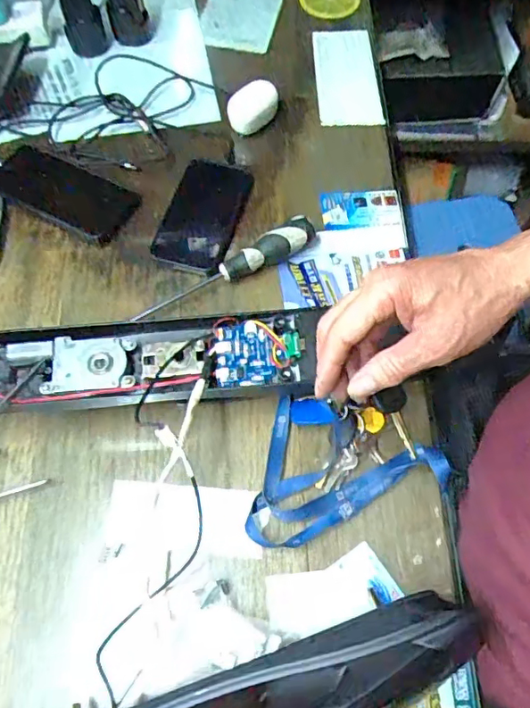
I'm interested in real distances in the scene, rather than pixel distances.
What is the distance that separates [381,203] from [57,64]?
0.485 metres

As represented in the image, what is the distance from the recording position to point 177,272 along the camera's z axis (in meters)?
0.571

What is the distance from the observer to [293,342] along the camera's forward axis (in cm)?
46.7

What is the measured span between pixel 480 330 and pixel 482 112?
3.169ft

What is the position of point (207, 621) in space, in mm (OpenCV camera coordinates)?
(-46, 213, 413)

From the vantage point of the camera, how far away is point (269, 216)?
620mm

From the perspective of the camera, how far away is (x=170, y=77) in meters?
0.710

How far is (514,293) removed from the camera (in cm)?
32.3

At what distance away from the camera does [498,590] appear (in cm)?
36.3

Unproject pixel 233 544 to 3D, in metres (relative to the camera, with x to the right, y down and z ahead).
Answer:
(-0.027, 0.165, 0.453)

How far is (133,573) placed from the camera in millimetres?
443

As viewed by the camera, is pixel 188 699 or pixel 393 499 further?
pixel 393 499

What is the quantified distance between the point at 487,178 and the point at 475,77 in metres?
0.246

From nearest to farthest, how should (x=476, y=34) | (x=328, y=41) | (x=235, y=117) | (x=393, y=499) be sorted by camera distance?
(x=393, y=499), (x=235, y=117), (x=328, y=41), (x=476, y=34)

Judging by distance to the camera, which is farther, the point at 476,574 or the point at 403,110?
the point at 403,110

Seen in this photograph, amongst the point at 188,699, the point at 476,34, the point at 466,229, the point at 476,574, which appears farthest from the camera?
the point at 466,229

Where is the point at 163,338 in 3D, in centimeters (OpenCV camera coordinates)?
(-9.1, -1.3, 48.3)

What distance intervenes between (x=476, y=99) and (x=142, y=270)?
854 mm

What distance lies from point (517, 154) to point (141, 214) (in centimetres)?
98.0

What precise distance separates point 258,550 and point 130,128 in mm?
526

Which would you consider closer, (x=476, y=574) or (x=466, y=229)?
(x=476, y=574)

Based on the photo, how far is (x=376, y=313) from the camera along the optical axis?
1.089ft

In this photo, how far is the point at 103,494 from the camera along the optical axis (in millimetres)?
476
